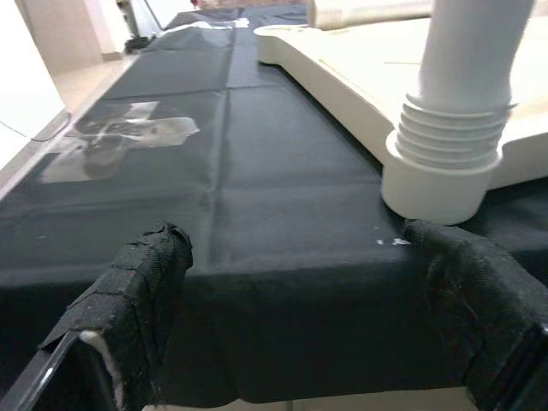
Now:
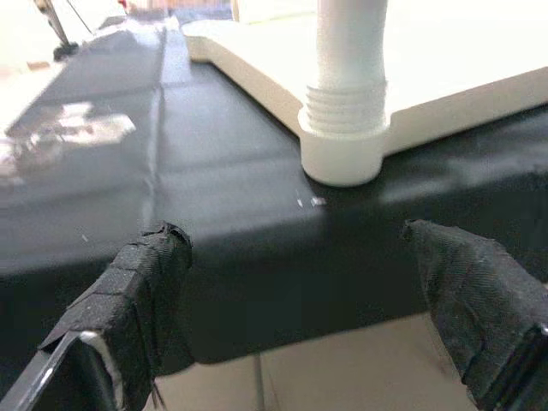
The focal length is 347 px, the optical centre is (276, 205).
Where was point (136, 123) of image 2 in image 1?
[200, 127]
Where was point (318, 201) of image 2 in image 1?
[400, 240]
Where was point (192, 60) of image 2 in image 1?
[260, 62]
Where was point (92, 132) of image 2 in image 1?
[155, 133]
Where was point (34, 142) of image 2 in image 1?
[100, 140]
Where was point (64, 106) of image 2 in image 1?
[132, 103]
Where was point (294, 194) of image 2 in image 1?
[371, 228]
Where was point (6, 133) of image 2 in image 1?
[76, 127]
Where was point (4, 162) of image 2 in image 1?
[69, 158]
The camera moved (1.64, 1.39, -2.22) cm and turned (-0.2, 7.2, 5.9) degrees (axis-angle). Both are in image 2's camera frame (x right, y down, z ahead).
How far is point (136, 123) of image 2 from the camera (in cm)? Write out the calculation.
In image 1: (200, 127)
Lens distortion: small
Corrected for the turn = (200, 127) rotated by (0.2, -7.2, -5.9) degrees = (145, 134)
Shift in y = 134 - 123 = 11 px
Pixels from centre = 134 - 205 = -71 px
Depth = (focal length * move down - pixels from centre * move ahead) / shift = (347 * 1.39 - (-71) * (-2.22)) / 11 = (482.33 - 157.62) / 11 = 324.71 / 11 = 29.5 cm
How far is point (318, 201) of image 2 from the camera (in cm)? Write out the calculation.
In image 1: (400, 240)
Lens distortion: small
Corrected for the turn = (400, 240) rotated by (0.2, -7.2, -5.9) degrees = (355, 227)
Shift in x = 355 - 318 = 37 px
Pixels from centre = 355 - 276 = 79 px
Depth = (focal length * move right - pixels from centre * move ahead) / shift = (347 * 1.64 - 79 * (-2.22)) / 37 = (569.08 - (-175.38)) / 37 = 744.46 / 37 = 20.1 cm
